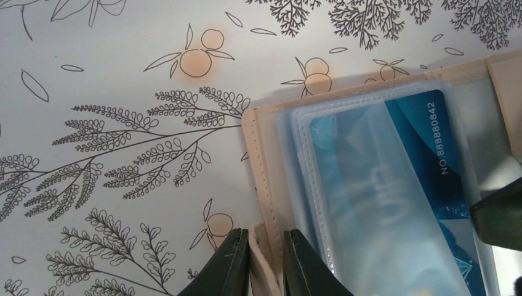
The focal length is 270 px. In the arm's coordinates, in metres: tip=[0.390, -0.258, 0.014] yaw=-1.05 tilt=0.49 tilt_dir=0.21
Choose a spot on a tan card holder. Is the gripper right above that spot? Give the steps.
Tan card holder: at (497, 69)
Where the gripper would land: (266, 241)
Offset right in the picture: about 0.091 m
Offset up in the picture: about 0.064 m
Picture right, in the arm's axes = (cos(yaw), sin(yaw)) = (cos(-1.05), sin(-1.05)) = (0.498, -0.867)
Picture up, in the arm's axes = (-sin(yaw), cos(yaw)) = (0.867, 0.498)
Move = offset right * picture right + offset up * picture up = 0.091 * (0.498, -0.867) + 0.064 * (0.867, 0.498) = (0.101, -0.047) m
Goal = tip + move = (0.390, -0.258) + (0.101, -0.047) = (0.491, -0.305) m
Length of the move = sqrt(0.101^2 + (-0.047)^2) = 0.111 m
Lined up (within 0.02 m)? 0.111 >= 0.02, so no
